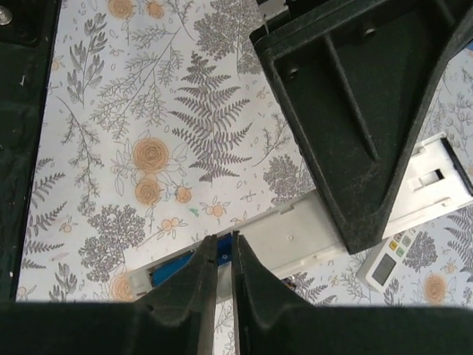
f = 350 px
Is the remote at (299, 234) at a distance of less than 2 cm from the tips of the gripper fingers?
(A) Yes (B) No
B
